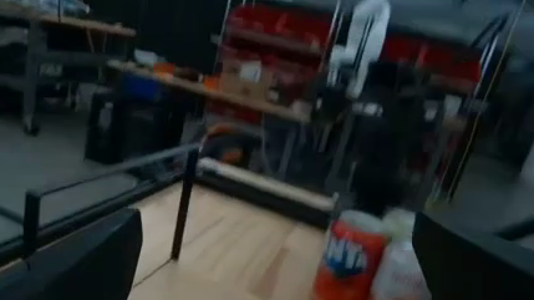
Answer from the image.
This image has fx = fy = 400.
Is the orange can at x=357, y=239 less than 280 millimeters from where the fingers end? no
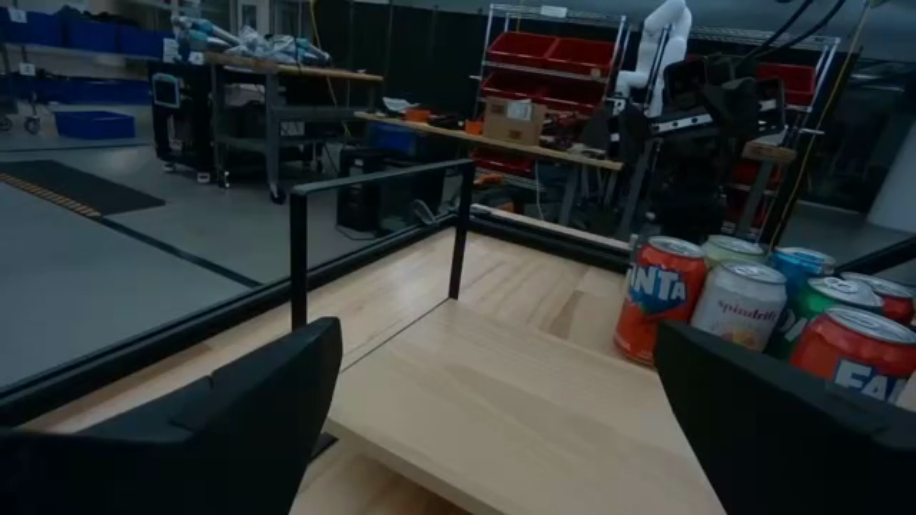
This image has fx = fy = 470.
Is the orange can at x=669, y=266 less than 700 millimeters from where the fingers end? yes
